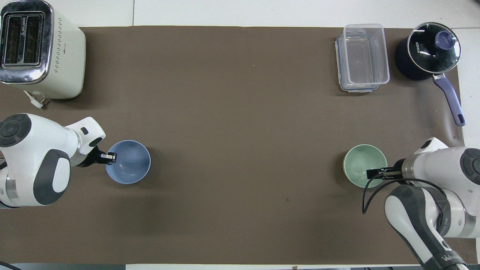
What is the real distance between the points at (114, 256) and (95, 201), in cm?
18.4
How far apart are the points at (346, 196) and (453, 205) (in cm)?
37.2
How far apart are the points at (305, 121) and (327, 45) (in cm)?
28.0
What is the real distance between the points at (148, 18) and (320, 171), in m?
0.794
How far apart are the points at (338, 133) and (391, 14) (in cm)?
47.3
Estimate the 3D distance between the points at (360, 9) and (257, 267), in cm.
94.6
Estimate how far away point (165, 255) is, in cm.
81.5
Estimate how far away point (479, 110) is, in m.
0.872
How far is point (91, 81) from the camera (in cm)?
88.0
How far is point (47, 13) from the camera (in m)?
0.726
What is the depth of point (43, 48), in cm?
71.3
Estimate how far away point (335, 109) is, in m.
0.872
